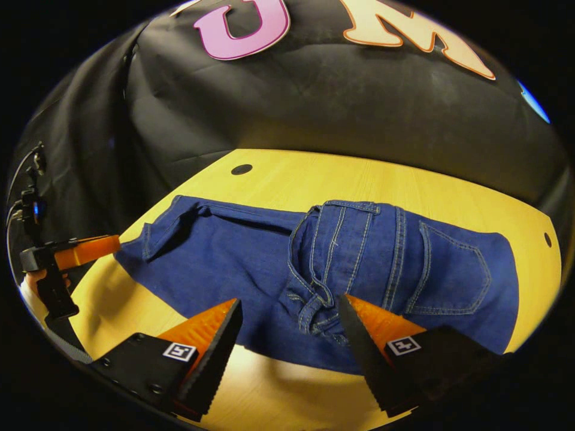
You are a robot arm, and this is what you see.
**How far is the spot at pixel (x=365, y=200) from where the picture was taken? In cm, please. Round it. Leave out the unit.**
34

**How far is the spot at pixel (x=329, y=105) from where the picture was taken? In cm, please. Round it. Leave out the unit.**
37

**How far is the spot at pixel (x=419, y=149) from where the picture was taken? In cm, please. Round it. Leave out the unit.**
35

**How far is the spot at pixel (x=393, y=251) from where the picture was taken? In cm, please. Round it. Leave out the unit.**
17

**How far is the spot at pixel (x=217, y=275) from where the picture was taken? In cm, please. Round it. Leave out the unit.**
26

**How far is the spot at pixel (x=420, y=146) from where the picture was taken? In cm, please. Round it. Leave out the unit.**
34

